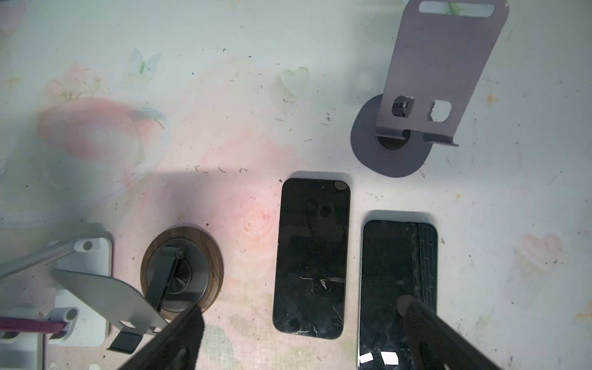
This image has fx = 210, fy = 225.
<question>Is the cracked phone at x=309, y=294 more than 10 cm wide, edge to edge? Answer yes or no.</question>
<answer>no</answer>
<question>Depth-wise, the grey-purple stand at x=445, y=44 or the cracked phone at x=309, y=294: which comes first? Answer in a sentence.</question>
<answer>Between the grey-purple stand at x=445, y=44 and the cracked phone at x=309, y=294, the one more in the foreground is the grey-purple stand.</answer>
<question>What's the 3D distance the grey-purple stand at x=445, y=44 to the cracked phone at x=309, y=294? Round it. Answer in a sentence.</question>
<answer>Taking depth into account, the grey-purple stand at x=445, y=44 and the cracked phone at x=309, y=294 are 0.22 m apart.</answer>
